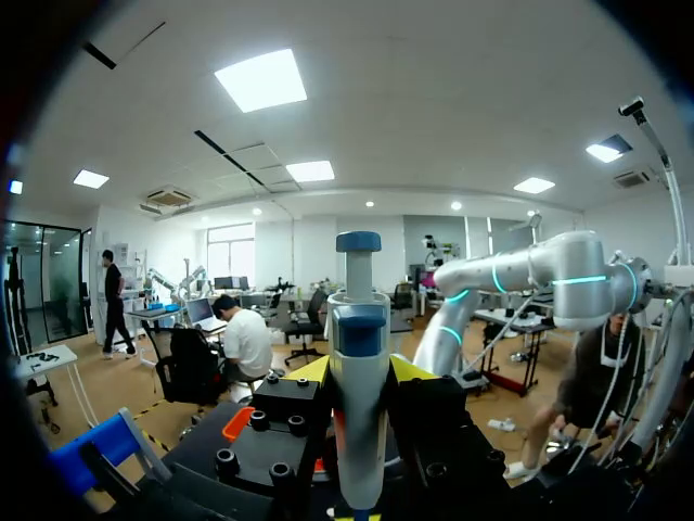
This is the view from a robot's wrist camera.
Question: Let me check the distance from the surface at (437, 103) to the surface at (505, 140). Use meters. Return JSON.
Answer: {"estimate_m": 1.05}

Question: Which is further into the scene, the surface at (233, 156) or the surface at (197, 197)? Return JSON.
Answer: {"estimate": "surface at (197, 197)"}

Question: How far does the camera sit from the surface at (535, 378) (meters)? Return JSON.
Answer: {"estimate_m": 1.80}

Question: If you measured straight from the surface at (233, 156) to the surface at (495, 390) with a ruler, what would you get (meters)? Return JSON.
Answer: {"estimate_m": 3.93}

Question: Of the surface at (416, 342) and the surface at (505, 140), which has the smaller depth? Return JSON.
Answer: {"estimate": "surface at (505, 140)"}

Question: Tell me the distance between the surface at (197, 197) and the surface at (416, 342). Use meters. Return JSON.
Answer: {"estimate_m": 4.65}

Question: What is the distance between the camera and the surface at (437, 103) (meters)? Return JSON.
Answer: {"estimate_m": 1.54}

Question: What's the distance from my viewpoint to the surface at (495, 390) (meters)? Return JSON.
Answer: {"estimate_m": 1.82}

